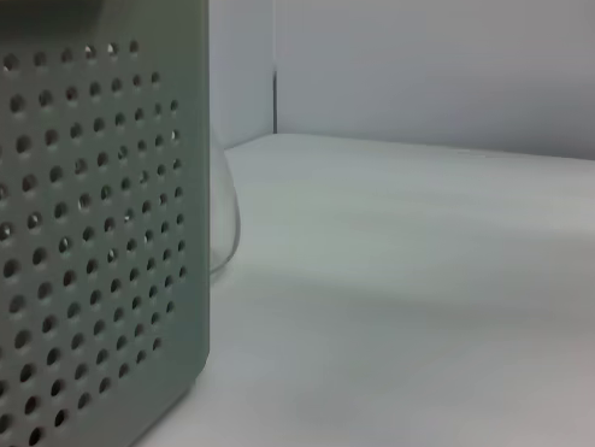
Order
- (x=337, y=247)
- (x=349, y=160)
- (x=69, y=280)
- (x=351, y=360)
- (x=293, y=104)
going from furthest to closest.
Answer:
(x=293, y=104), (x=349, y=160), (x=337, y=247), (x=351, y=360), (x=69, y=280)

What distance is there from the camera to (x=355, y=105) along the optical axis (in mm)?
788

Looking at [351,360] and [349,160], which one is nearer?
[351,360]

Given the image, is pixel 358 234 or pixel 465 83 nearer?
pixel 358 234

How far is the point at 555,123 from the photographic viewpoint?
715 millimetres

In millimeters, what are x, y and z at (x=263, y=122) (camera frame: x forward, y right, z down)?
(808, -38, -111)

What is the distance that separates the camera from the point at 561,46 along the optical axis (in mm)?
694

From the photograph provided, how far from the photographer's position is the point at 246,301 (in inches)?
15.23

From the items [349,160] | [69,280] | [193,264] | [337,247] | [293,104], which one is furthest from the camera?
[293,104]

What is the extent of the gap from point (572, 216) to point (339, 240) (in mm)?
171

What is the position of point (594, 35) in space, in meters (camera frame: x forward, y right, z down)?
(0.681, 0.264, -0.168)

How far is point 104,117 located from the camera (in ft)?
0.70

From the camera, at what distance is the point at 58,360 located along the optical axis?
20.8 centimetres

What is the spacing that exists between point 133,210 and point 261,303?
0.16m

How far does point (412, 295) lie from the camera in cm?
39.4

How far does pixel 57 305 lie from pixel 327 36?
2.040ft

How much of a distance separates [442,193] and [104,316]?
0.40 meters

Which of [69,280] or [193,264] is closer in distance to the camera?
[69,280]

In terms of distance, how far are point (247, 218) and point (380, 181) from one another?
0.477 ft

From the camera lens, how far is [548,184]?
605 millimetres

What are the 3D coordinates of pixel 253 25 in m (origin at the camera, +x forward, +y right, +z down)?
(0.763, -0.046, -0.203)

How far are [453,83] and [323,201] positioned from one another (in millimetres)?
254

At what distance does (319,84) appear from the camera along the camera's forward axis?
0.80 meters
